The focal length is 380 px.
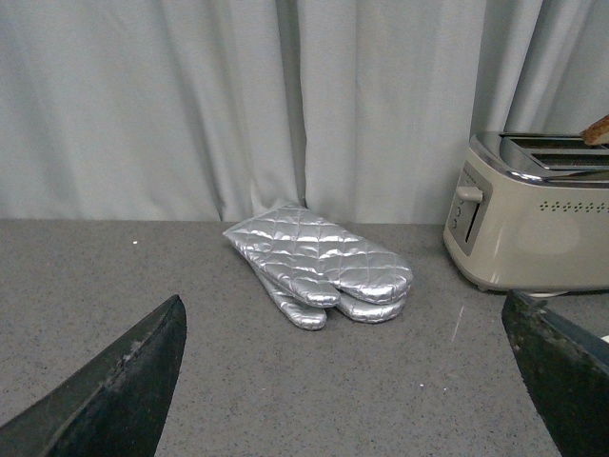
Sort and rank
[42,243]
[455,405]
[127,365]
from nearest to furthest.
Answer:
[127,365]
[455,405]
[42,243]

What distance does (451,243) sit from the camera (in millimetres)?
583

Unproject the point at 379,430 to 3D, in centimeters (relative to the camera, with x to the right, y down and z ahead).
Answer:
(7.2, 18.7, 36.0)

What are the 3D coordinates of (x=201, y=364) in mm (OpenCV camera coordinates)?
(-115, 145, 422)

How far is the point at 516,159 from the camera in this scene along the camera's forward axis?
47.1 cm

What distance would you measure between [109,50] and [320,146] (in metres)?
0.327

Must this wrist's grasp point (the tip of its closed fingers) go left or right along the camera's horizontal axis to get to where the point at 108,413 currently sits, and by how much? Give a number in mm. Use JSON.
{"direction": "left", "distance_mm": 44}

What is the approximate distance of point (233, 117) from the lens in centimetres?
59.6

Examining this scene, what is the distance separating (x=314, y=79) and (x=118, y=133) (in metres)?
0.321

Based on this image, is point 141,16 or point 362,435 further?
point 141,16

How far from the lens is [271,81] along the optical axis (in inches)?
21.26

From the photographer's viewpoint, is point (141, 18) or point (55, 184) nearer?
point (141, 18)

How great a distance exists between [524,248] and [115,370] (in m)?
0.519

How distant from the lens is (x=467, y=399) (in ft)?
1.284

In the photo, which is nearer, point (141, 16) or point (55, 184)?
point (141, 16)

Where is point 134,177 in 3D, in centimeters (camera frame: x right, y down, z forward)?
(-28.7, -9.6, 64.1)

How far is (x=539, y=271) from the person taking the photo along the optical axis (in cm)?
50.2

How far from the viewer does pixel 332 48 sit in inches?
20.01

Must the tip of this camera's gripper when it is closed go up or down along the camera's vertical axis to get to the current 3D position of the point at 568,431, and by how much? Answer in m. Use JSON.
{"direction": "down", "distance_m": 0.022}

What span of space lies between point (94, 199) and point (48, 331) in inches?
11.00

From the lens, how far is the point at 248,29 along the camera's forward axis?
19.61 inches

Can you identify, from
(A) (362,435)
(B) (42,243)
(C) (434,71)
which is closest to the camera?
(A) (362,435)

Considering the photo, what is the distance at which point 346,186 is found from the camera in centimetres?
63.7

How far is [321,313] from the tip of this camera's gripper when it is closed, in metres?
0.374

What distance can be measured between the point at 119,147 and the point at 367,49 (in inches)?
16.30

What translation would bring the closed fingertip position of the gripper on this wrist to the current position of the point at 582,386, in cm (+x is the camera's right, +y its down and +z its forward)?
(4.4, 1.1, -2.8)

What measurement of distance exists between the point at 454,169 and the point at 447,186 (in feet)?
0.102
